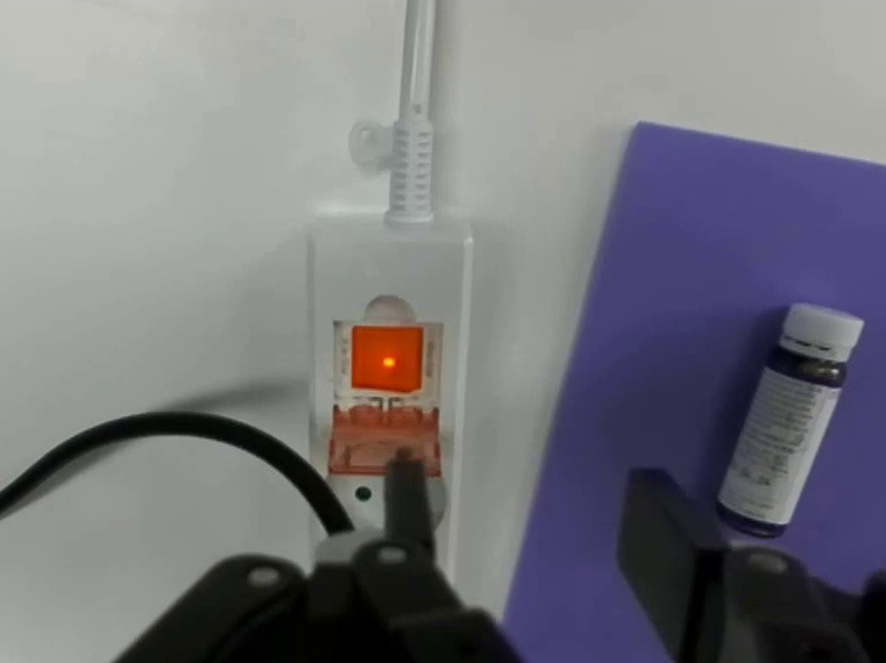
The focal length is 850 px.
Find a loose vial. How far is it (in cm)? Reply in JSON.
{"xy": [781, 435], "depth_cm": 28.5}
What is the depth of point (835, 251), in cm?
28.5
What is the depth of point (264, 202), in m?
0.283
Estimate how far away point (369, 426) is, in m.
0.268
